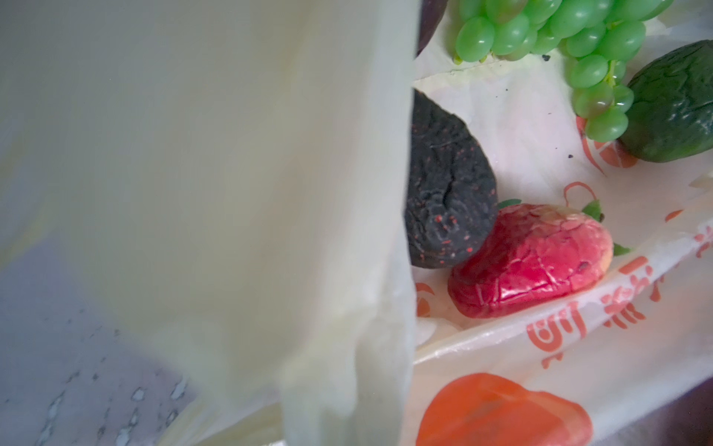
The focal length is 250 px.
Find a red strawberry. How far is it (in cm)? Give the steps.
Position in the image: (543, 256)
Edge pixels: (511, 206), (541, 301)
Span in the image = √((541 − 511)² + (301 − 206)²) = 100 px
Actual span ≈ 3.9 cm
Depth = focal length × actual span ÷ span in the image = 250 × 3.9 ÷ 100 = 9.8 cm
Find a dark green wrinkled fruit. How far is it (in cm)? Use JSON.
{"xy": [451, 199], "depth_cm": 7.4}
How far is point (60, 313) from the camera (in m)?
0.096
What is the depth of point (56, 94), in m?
0.099
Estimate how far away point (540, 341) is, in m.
0.092
